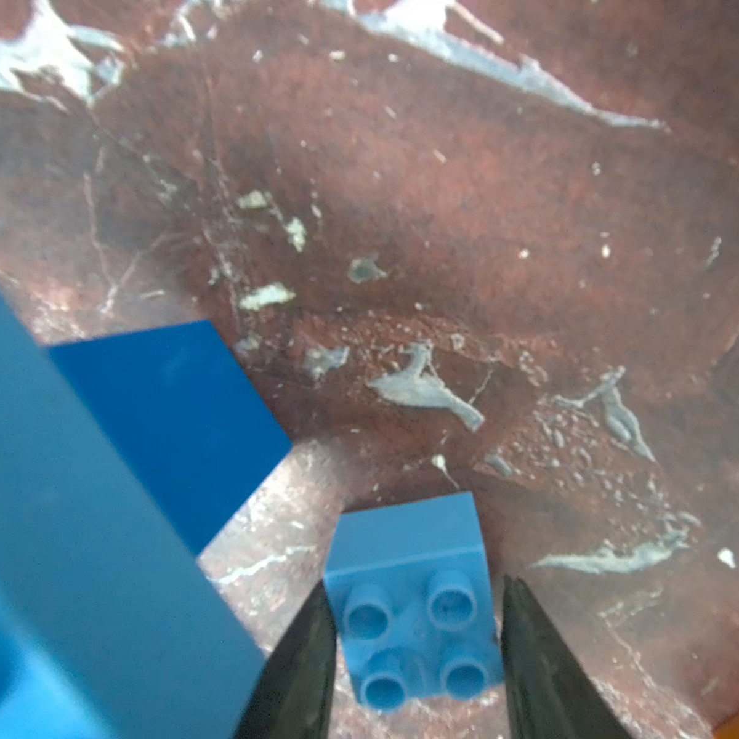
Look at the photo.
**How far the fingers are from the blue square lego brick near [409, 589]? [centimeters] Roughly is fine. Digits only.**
2

